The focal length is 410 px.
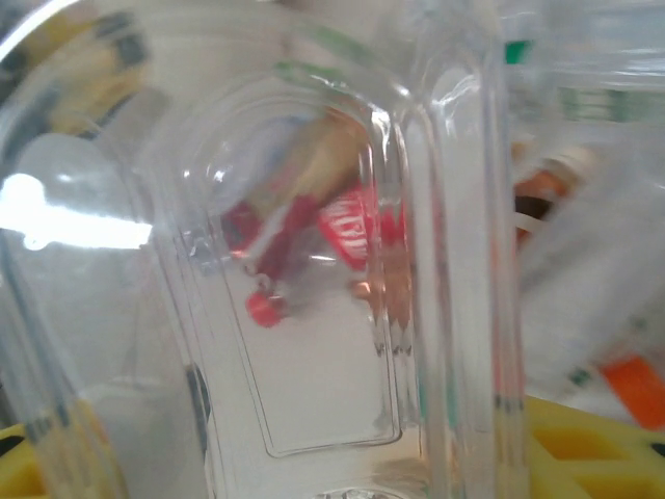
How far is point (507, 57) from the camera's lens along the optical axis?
278 mm

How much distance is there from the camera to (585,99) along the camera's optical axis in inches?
9.75

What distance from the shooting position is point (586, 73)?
9.77 inches

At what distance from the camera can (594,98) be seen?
243 millimetres

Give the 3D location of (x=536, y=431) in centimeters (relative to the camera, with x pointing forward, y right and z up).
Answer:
(6.6, 3.4, -3.0)

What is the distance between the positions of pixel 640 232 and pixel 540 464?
8.40 inches

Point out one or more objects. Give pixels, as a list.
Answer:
- clear bottle [312,260]

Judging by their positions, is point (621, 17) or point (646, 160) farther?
point (621, 17)

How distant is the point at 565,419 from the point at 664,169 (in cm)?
24.0

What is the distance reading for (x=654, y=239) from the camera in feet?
0.70

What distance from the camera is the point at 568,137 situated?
0.28 meters

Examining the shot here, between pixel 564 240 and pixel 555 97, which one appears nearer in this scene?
pixel 564 240

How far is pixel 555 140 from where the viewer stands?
11.02 inches

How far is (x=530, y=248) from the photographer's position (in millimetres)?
226

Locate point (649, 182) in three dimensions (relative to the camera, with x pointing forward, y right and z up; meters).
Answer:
(0.236, 0.187, 0.039)

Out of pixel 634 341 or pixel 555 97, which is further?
pixel 555 97

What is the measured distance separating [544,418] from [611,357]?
0.15m

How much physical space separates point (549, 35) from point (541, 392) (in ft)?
0.77
